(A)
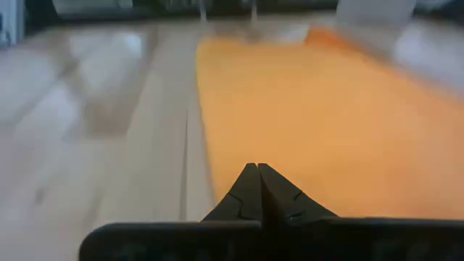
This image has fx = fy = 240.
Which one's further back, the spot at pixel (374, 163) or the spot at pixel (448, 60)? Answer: spot at pixel (448, 60)
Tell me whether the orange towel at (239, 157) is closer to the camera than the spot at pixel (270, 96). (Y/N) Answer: Y
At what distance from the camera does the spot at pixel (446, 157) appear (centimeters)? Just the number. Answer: 14.0
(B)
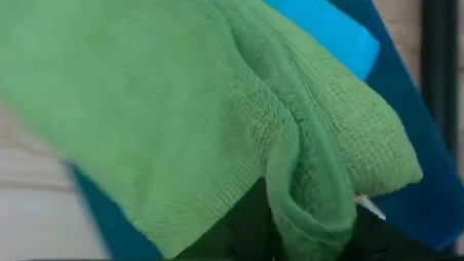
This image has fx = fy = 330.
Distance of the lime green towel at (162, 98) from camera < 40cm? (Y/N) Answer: Y
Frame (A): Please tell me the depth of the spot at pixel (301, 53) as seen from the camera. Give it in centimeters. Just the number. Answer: 30.3
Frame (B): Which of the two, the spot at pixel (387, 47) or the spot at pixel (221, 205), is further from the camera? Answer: spot at pixel (387, 47)
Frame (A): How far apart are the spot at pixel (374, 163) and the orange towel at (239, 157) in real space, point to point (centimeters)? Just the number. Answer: 7.9
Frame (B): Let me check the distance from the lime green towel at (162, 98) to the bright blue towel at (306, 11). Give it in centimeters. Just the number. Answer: 9.5
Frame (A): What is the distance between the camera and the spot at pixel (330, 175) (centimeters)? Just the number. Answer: 12.9
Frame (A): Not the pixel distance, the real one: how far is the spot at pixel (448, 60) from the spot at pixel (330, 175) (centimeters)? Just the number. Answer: 26.2
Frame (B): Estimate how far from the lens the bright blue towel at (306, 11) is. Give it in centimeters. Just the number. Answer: 18.9
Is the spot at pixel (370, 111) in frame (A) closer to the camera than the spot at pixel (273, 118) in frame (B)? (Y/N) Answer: N
